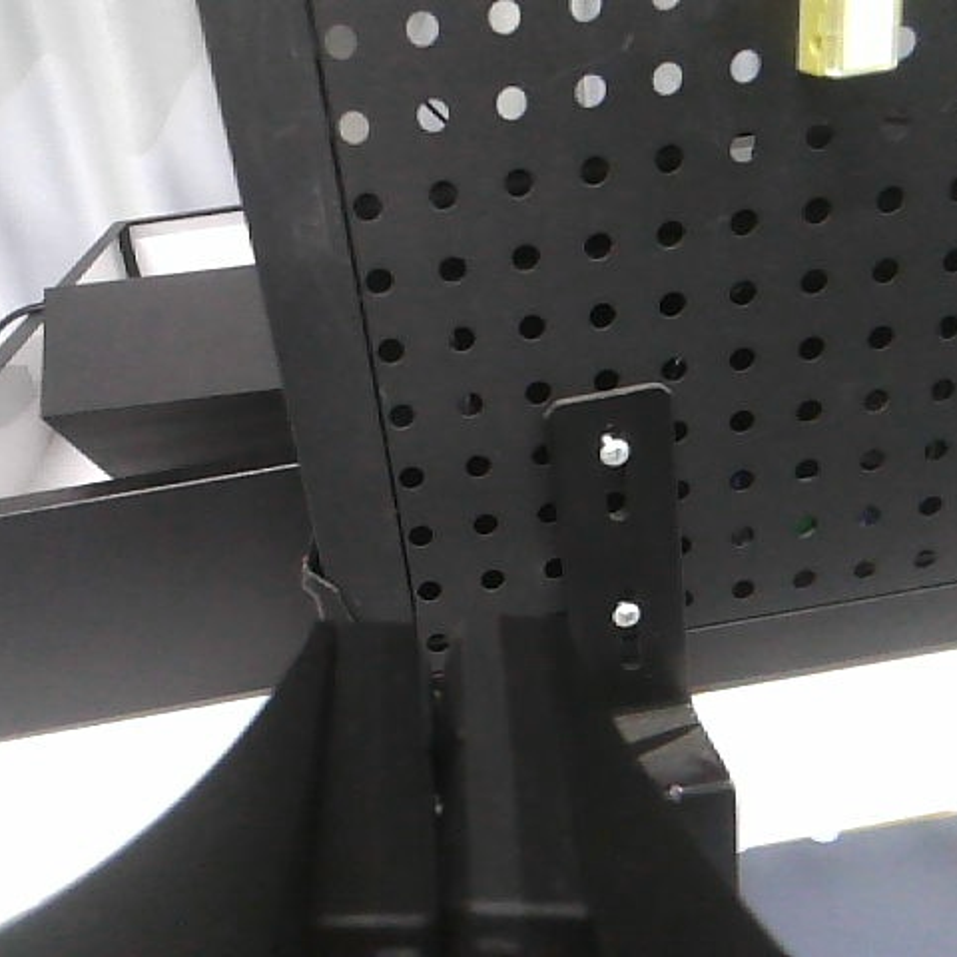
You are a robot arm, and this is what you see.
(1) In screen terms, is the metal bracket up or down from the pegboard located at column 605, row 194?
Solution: down
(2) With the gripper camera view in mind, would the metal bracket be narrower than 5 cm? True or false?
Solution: true
